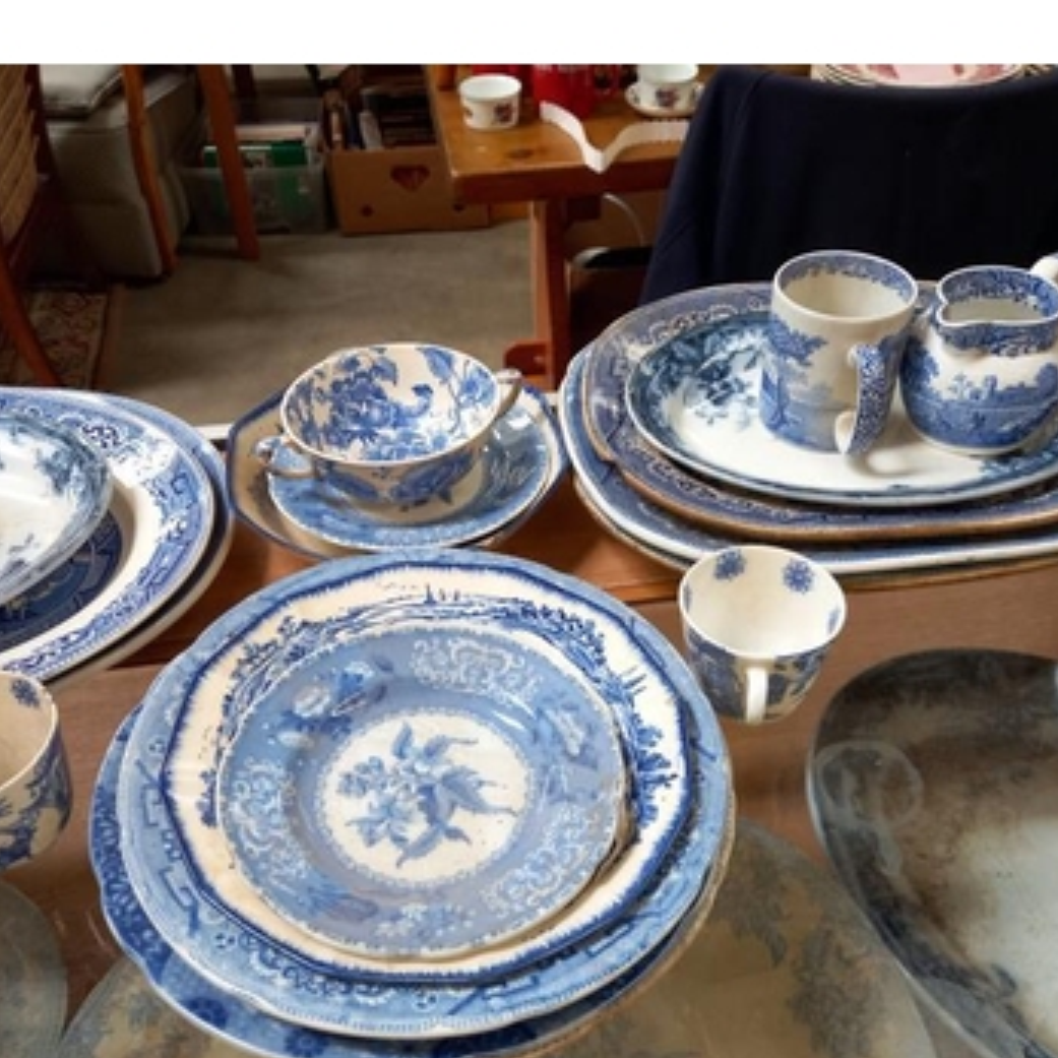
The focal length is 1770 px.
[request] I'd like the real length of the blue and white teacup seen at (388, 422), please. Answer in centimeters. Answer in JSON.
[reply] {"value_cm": 13.5}
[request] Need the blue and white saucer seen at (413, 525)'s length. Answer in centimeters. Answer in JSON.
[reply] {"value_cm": 16.2}
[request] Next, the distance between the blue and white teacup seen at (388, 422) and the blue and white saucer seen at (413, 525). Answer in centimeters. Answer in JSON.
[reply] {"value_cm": 7.0}
